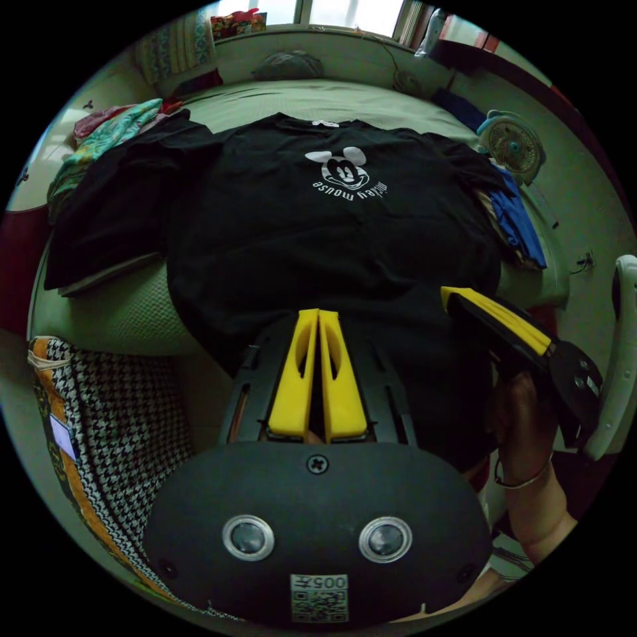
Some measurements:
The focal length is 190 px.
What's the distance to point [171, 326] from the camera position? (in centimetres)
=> 19.0 cm.
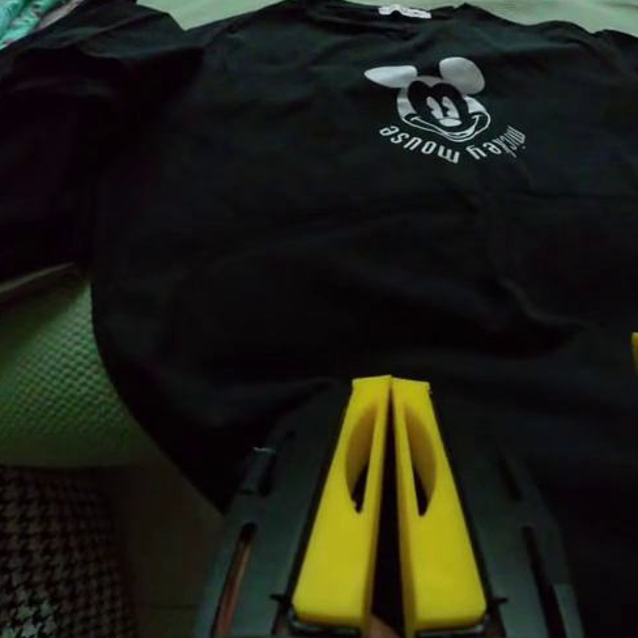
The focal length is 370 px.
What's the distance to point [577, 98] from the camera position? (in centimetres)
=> 25.5 cm.
